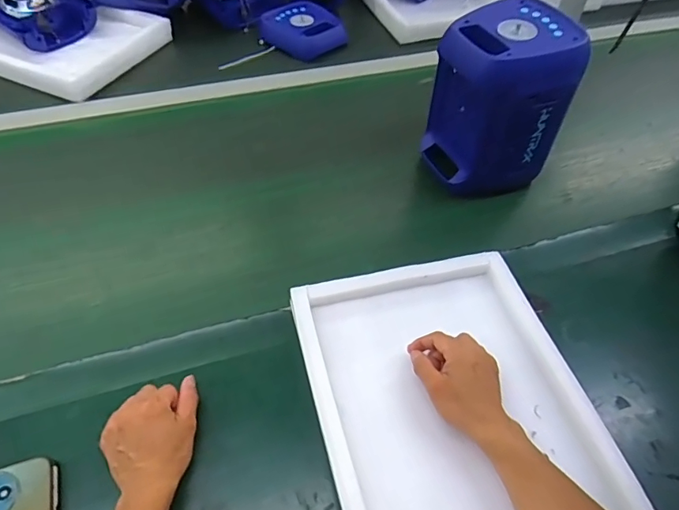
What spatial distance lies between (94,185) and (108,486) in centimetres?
58.3

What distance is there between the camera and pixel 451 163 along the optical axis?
813 millimetres

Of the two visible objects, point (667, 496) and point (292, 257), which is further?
point (292, 257)

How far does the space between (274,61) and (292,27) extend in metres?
0.089

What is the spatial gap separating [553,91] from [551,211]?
0.686 feet

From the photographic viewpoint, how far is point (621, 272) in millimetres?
744

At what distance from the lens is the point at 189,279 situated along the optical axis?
682mm

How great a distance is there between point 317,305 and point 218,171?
460 mm

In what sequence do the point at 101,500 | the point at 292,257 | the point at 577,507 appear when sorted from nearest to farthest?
the point at 577,507 < the point at 101,500 < the point at 292,257

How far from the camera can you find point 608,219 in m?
0.765

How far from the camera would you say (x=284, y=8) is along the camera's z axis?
1.147 m

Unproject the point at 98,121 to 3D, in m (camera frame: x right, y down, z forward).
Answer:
(-0.436, -0.241, 0.877)

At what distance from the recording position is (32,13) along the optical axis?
3.268ft

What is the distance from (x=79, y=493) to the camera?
0.498 metres

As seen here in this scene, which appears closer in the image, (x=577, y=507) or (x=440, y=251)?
(x=577, y=507)

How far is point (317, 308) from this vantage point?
0.612 m

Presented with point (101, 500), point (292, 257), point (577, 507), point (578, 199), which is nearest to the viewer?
point (577, 507)

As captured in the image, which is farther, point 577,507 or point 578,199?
point 578,199

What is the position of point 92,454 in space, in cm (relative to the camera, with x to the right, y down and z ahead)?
(-26.7, 21.6, 52.1)

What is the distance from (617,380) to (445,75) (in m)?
0.491

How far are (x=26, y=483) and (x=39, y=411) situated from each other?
0.080 meters

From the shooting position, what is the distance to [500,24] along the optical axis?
69.1 cm

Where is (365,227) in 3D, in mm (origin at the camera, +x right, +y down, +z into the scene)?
(50, -53, 942)
